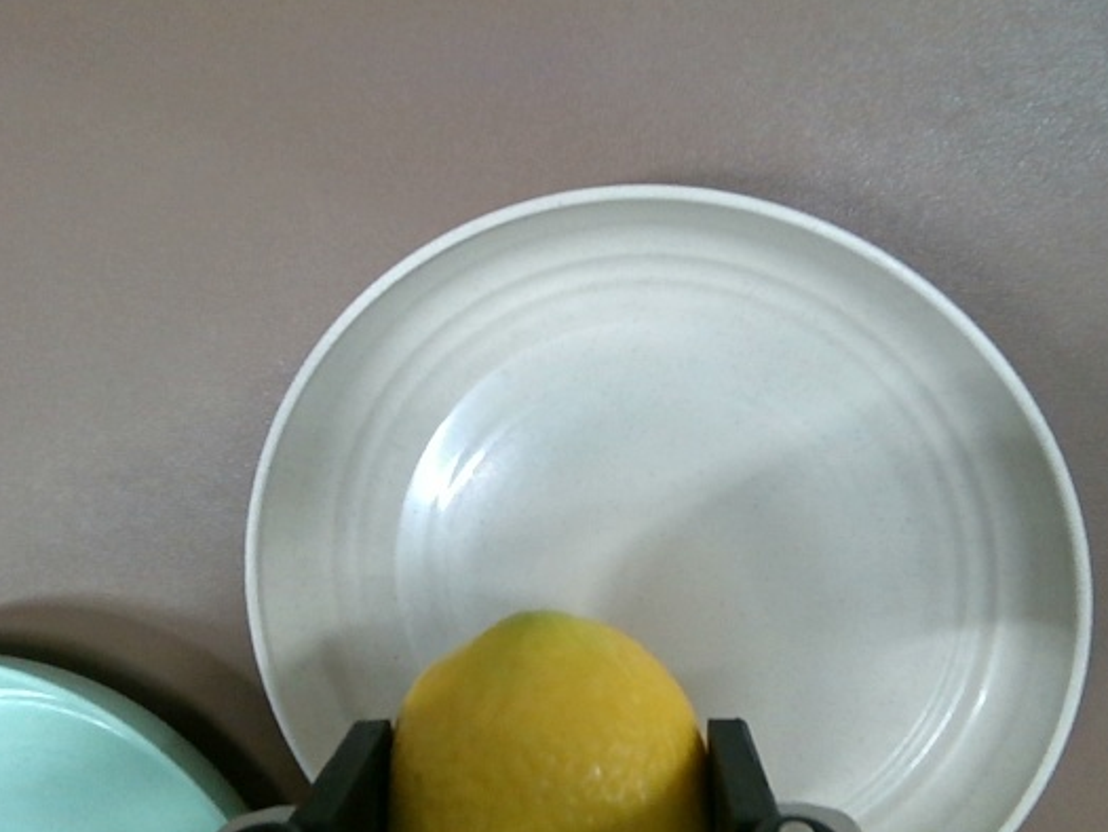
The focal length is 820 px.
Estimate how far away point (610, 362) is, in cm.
19.6
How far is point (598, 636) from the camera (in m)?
0.15
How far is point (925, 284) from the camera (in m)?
0.17
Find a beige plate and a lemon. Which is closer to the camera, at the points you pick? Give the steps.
Beige plate: at (769, 471), depth ≈ 19.5 cm
Lemon: at (547, 778), depth ≈ 12.4 cm
Compare the depths: 12.4 < 19.5
Answer: lemon
